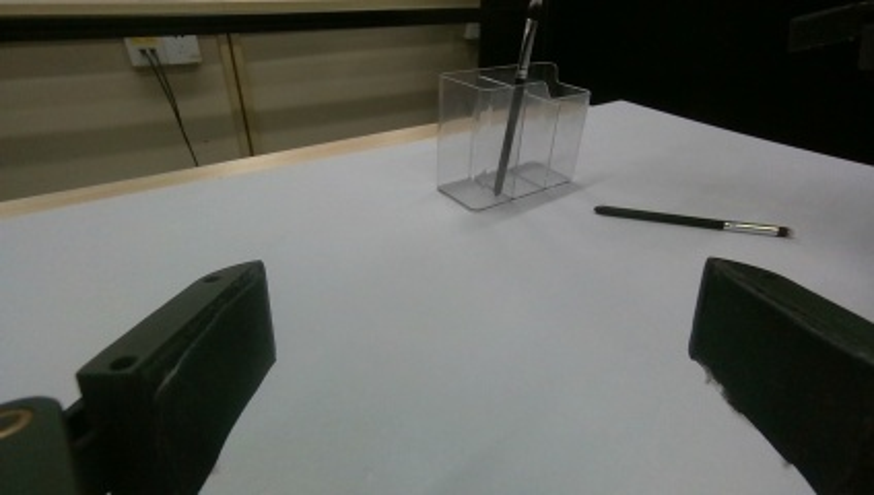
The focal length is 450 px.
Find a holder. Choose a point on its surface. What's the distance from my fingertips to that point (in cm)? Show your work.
Where the fingertips would meet: pixel (476, 277), depth ≈ 11.4 cm
Holder: pixel (481, 93), depth ≈ 32.6 cm
Forward = object depth - fingertip depth = 32.6 - 11.4 = 21.2 cm
Right of the fingertips ≈ 2.2 cm
Down from the fingertips ≈ -12.0 cm
Distance = √(forward² + right² + down²) = √(21.2² + 2.2² + (-12.0)²) = 24.5 cm
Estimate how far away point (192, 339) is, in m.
0.069
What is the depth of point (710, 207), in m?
0.397
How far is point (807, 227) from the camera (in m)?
0.370
